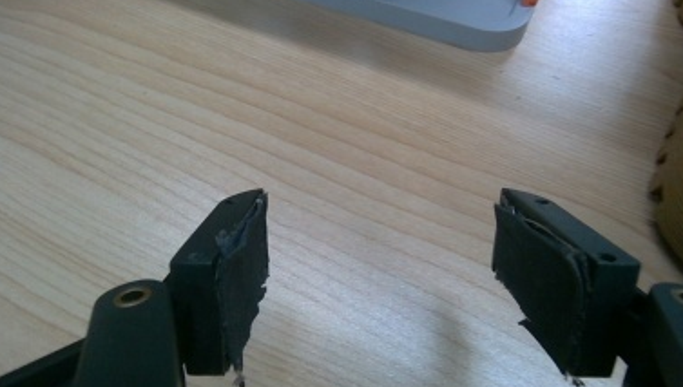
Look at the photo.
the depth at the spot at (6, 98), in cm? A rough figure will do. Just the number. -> 19
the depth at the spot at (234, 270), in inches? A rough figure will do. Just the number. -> 3
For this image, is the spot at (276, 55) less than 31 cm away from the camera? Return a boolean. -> true
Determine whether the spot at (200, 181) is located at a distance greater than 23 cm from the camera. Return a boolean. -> false
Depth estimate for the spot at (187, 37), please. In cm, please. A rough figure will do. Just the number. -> 21
